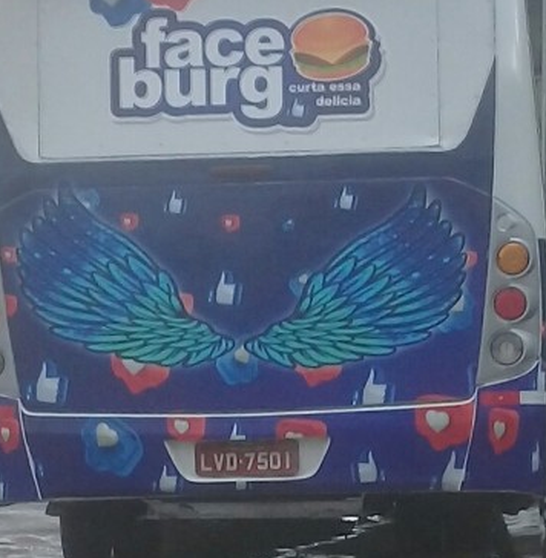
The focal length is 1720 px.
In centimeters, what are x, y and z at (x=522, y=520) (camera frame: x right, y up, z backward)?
(159, -154, -1098)

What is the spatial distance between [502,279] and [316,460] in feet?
3.53

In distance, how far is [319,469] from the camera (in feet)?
23.4

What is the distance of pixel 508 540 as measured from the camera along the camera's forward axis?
391 inches

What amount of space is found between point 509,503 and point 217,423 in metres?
1.56

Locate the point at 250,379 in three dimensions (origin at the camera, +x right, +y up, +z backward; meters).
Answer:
(-0.09, -0.42, -7.15)

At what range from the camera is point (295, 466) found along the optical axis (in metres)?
7.15

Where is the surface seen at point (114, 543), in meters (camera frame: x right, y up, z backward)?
(-0.85, -1.42, -9.30)

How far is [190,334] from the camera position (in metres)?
7.17

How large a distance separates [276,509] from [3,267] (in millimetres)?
1556

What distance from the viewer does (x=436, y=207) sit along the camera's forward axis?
23.5ft

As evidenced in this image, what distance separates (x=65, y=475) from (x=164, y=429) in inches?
18.4

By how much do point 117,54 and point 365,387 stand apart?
176cm

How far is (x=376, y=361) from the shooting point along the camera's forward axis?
713 cm

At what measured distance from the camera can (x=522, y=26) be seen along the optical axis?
23.9 feet

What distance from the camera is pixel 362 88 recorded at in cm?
723

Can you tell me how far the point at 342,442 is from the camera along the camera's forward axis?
7.11 meters

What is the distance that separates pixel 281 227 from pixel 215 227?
28cm
